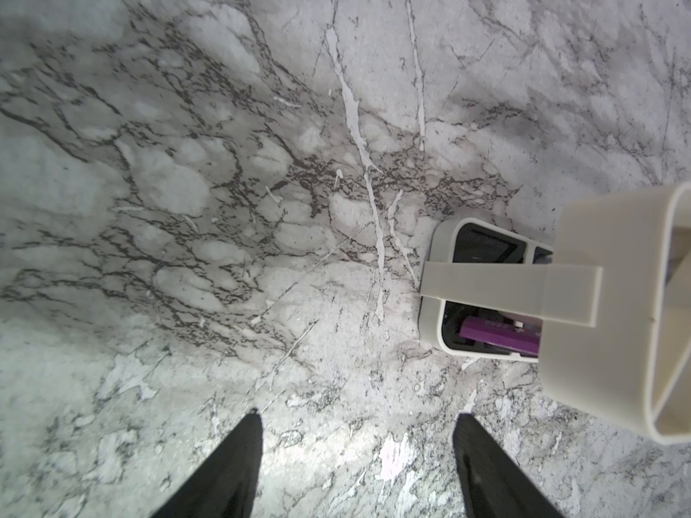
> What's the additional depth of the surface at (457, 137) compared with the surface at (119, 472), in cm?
About 6.6 cm further away.
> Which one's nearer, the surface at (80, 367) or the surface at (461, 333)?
Going with the surface at (80, 367).
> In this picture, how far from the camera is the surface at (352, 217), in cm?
That's 16.5 cm.
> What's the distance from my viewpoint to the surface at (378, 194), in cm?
17.1 cm or so.
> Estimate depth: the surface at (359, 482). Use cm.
17.0 cm or so.
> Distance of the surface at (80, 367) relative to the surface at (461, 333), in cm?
It's about 18.6 cm.
